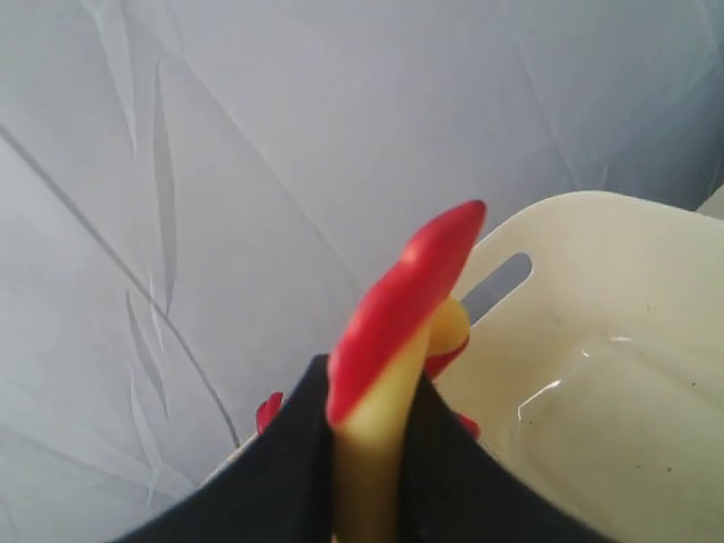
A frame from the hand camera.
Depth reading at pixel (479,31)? 47.7 cm
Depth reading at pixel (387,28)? 42.0 cm
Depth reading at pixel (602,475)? 38.5 cm
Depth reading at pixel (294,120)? 41.9 cm
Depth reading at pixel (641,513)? 35.8 cm
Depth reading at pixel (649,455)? 37.7 cm
